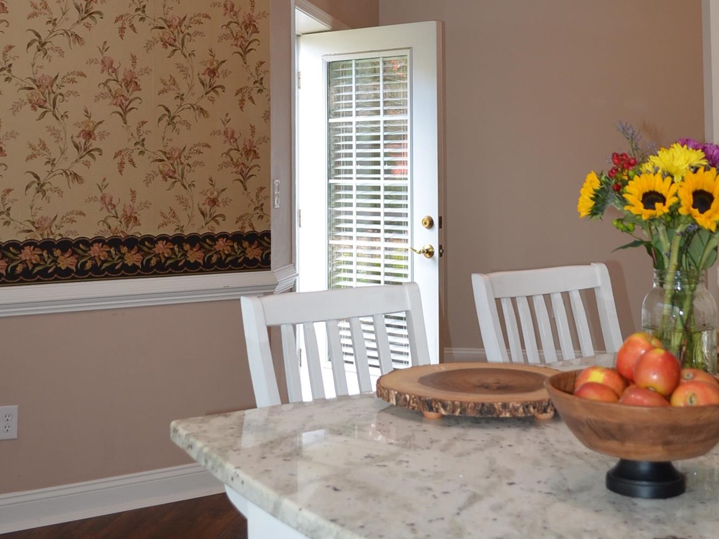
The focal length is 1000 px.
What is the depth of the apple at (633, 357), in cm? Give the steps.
Opposite edges: (649, 333), (619, 374)
Physical size ≈ 6.8 cm
Size in the image = √((649 − 619)² + (374 − 333)²) = 51 px
Depth = focal length × physical size ÷ size in the image = 1000 × 6.8 ÷ 51 = 133.3 cm
